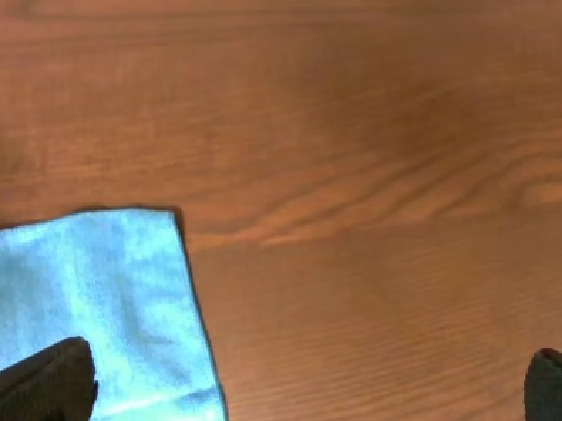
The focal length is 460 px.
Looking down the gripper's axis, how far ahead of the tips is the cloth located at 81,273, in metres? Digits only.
0.232

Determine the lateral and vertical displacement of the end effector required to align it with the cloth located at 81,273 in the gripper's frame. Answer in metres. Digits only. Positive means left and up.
+0.177, -0.120

